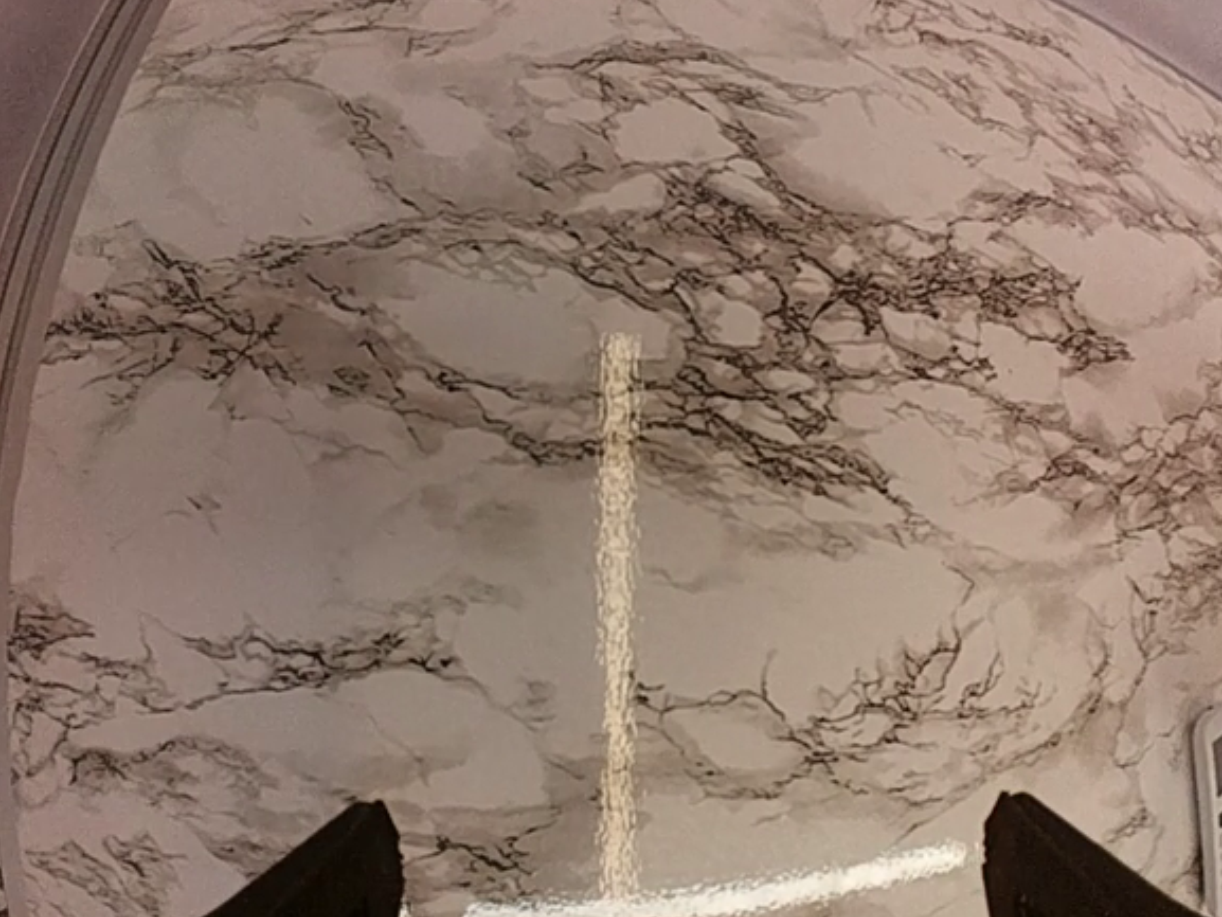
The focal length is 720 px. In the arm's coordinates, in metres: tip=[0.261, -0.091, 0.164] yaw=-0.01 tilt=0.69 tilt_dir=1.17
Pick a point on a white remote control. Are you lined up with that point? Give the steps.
White remote control: pixel (1218, 731)
Where the gripper would land if it went straight down: (560, 720)
Error right in the picture ≈ 0.356 m
Error up in the picture ≈ -0.047 m
Picture right, in the arm's axes = (cos(yaw), sin(yaw)) = (cos(-0.01), sin(-0.01)) = (1.000, -0.010)
Picture up, in the arm's axes = (-sin(yaw), cos(yaw)) = (0.010, 1.000)
Move = error right × picture right + error up × picture up = 0.356 × (1.000, -0.010) + (-0.047) × (0.010, 1.000) = (0.356, -0.051) m
New position = tip + move = (0.261, -0.091) + (0.356, -0.051) = (0.617, -0.142) m
Distance to move = √(0.356² + (-0.051)²) = 0.360 m
Lined up (within 0.02 m)? 0.360 ≥ 0.02, so no
